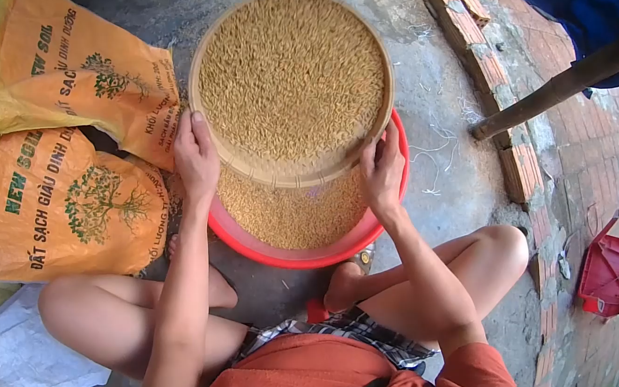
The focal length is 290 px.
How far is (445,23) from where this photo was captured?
31.29 inches

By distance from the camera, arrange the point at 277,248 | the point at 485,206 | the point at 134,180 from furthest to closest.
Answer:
the point at 485,206, the point at 277,248, the point at 134,180

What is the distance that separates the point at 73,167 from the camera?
1.267ft

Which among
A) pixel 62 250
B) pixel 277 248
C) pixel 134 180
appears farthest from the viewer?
pixel 277 248

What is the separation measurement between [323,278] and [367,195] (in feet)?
1.25

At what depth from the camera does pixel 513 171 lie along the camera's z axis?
0.70 metres

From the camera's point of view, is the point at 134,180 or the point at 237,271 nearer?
the point at 134,180

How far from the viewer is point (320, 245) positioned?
2.107 ft

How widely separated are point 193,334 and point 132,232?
0.31 meters

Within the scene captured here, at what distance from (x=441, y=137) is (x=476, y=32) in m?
0.44

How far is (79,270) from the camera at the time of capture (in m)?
0.41

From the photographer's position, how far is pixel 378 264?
2.264 feet

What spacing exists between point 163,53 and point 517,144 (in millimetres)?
1097

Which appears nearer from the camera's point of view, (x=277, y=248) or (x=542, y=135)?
(x=277, y=248)

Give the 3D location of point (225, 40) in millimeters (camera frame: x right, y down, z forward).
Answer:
(-103, -195, 315)

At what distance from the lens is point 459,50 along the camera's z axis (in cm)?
78.0

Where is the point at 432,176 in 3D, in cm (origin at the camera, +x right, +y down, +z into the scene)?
(33.8, -4.6, 73.9)

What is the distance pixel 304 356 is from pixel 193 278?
0.575 ft

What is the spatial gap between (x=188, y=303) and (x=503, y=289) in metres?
0.46

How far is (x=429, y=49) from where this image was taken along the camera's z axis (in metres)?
0.80

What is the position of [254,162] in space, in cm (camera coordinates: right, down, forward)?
(-7.7, -4.4, 40.1)

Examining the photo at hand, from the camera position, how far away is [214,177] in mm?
362
